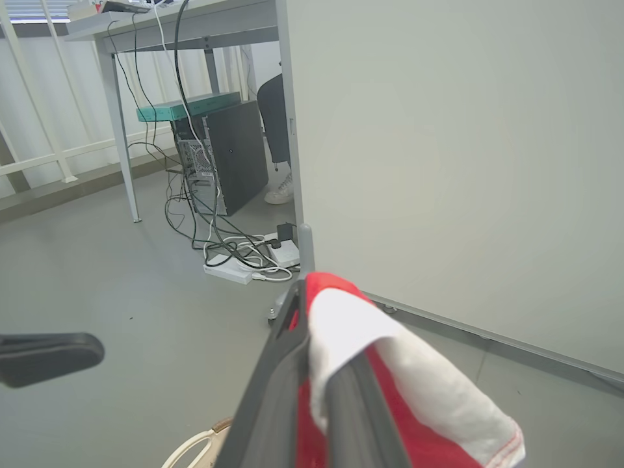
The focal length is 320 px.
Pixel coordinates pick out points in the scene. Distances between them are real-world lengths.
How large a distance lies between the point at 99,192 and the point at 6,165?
0.510 m

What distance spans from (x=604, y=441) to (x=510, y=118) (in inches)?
24.18

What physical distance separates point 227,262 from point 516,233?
898mm

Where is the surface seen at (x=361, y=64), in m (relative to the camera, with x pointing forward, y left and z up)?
(0.621, -0.092, 0.316)

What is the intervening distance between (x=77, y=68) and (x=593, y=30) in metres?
2.702

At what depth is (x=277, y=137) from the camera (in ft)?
5.129

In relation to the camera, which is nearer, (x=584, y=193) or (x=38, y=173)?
(x=584, y=193)

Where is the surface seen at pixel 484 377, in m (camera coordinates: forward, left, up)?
(0.687, -0.385, -0.319)

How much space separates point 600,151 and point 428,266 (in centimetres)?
35.7

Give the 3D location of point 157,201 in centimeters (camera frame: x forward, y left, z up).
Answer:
(182.6, 87.9, 18.1)

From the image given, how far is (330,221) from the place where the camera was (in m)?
0.823

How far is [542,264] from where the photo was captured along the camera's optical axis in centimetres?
59.0

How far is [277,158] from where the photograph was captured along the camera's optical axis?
159.8 centimetres

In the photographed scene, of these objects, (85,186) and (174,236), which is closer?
(174,236)

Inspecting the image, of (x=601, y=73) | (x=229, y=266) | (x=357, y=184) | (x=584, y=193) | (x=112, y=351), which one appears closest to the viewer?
(x=601, y=73)

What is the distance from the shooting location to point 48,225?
1652mm

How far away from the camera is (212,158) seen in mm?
1450

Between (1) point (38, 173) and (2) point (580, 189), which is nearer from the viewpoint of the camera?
(2) point (580, 189)

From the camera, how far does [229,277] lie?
109.7cm

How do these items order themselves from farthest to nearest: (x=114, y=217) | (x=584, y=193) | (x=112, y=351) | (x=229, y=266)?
(x=114, y=217)
(x=229, y=266)
(x=112, y=351)
(x=584, y=193)

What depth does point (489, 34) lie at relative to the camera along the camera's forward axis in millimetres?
500

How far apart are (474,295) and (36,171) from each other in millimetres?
2580

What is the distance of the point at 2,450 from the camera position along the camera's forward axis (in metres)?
0.584
